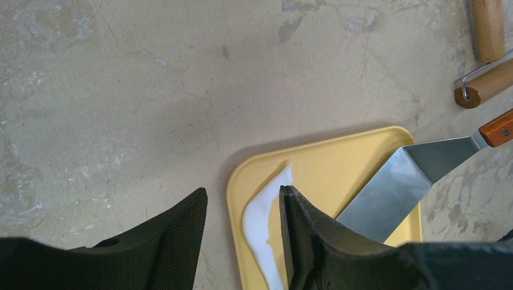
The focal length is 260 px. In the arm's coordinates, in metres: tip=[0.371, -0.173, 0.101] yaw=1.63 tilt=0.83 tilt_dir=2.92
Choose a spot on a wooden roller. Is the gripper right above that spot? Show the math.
Wooden roller: at (487, 86)
Where the gripper would land: (220, 169)
Error right in the picture ≈ 0.307 m
Error up in the picture ≈ 0.091 m
Picture right, in the arm's axes = (cos(yaw), sin(yaw)) = (cos(1.63), sin(1.63)) = (-0.059, 0.998)
Picture up, in the arm's axes = (-sin(yaw), cos(yaw)) = (-0.998, -0.059)
Move = error right × picture right + error up × picture up = 0.307 × (-0.059, 0.998) + 0.091 × (-0.998, -0.059) = (-0.109, 0.301) m
Target = tip + move = (0.371, -0.173) + (-0.109, 0.301) = (0.262, 0.128) m
Distance to move = √((-0.109)² + 0.301²) = 0.320 m
Lined up (within 0.02 m)? 0.320 ≥ 0.02, so no
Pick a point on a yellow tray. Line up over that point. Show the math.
Yellow tray: at (336, 163)
Where the gripper would land: (220, 169)
Error right in the picture ≈ 0.120 m
Error up in the picture ≈ 0.002 m
Picture right, in the arm's axes = (cos(yaw), sin(yaw)) = (cos(1.63), sin(1.63)) = (-0.059, 0.998)
Picture up, in the arm's axes = (-sin(yaw), cos(yaw)) = (-0.998, -0.059)
Move = error right × picture right + error up × picture up = 0.120 × (-0.059, 0.998) + 0.002 × (-0.998, -0.059) = (-0.009, 0.120) m
Target = tip + move = (0.371, -0.173) + (-0.009, 0.120) = (0.362, -0.053) m
Distance to move = √((-0.009)² + 0.120²) = 0.120 m
Lined up to begin with (within 0.02 m)? 0.120 ≥ 0.02, so no
